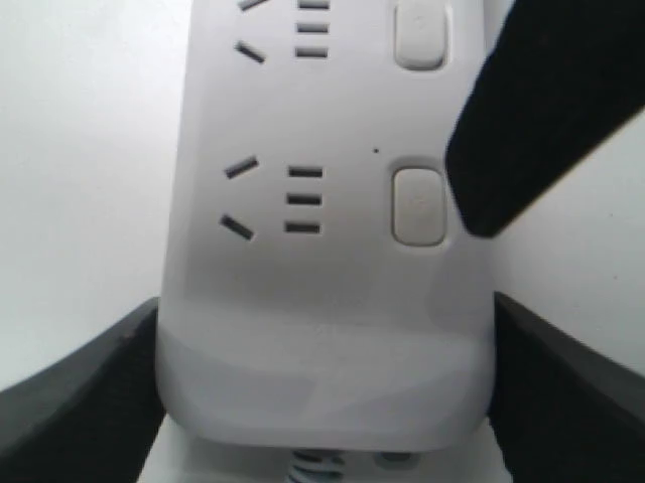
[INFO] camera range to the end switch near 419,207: 10 centimetres
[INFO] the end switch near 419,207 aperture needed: 1 centimetre
